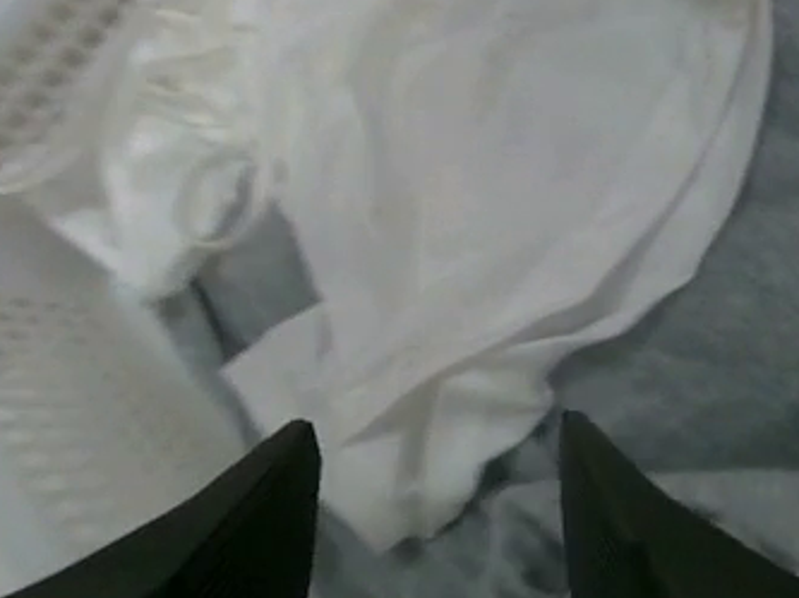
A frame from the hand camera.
How much more must the gripper move forward for its fingers to be level with the basket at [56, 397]? Answer in a sentence.
In the pointing direction, the distance still to close between the jaws and the basket is 11.5 cm.
Exercise: find the lateral displacement from the fingertips to the basket. Answer in a sentence.
Laterally, the basket lies away from the gripper tips by 14.2 cm left.
